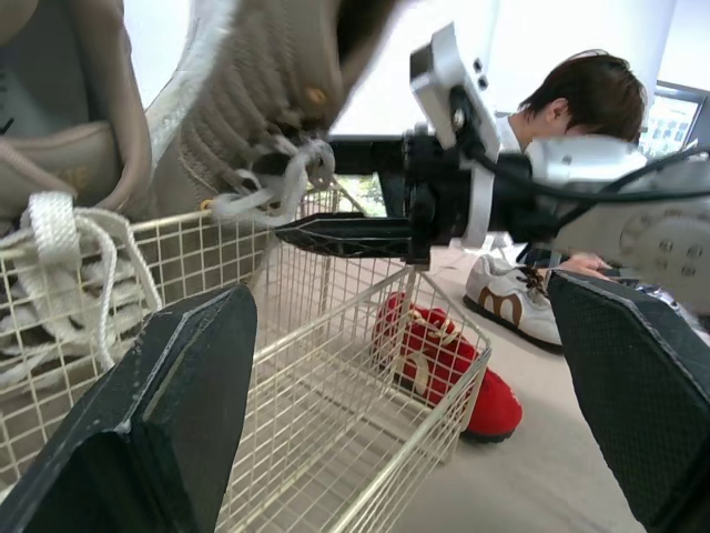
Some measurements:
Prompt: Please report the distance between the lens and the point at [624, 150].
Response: roughly 22.9 centimeters

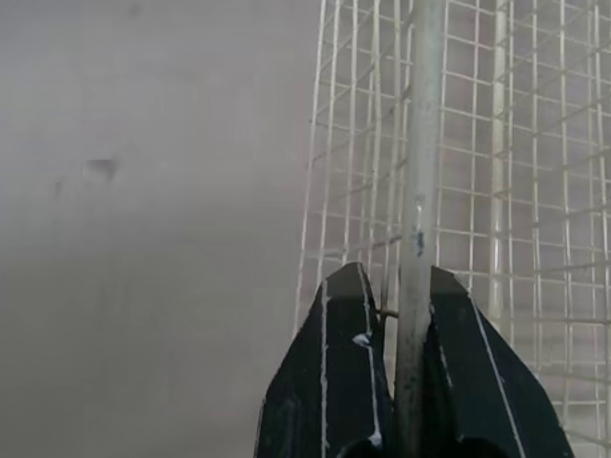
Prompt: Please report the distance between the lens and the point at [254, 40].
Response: roughly 16.3 centimeters

